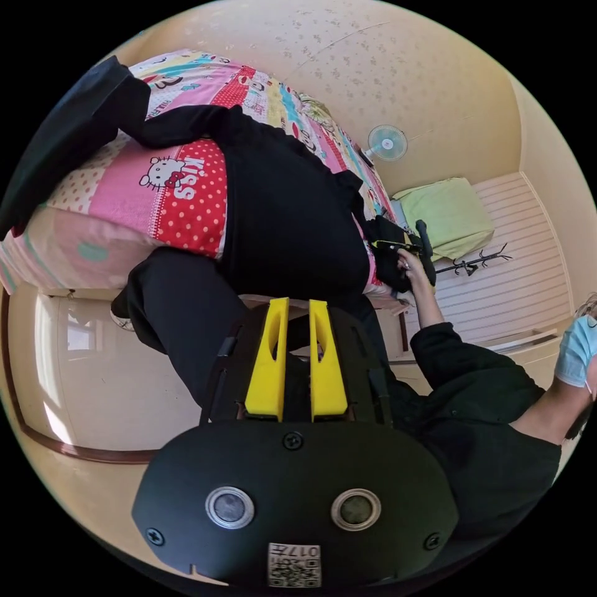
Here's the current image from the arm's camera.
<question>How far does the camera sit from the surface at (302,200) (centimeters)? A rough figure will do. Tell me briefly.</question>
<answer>41 cm.</answer>
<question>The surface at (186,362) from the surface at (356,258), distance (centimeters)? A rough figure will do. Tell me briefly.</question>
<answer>53 cm or so.</answer>
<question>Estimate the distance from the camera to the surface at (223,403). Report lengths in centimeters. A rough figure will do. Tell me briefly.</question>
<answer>About 6 cm.</answer>
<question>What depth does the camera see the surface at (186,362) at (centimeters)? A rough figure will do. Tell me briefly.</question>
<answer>Maybe 21 cm.</answer>
